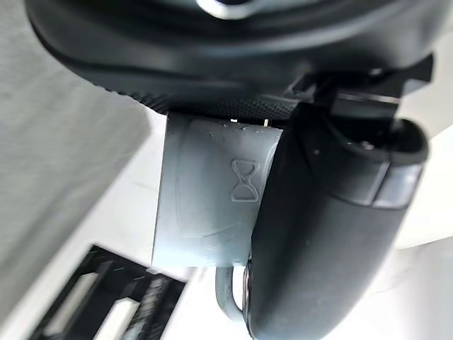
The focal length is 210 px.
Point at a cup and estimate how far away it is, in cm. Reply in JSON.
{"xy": [206, 205], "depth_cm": 8.5}
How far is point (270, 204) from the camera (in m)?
0.069
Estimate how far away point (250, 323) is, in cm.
8.1
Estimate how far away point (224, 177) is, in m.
0.085
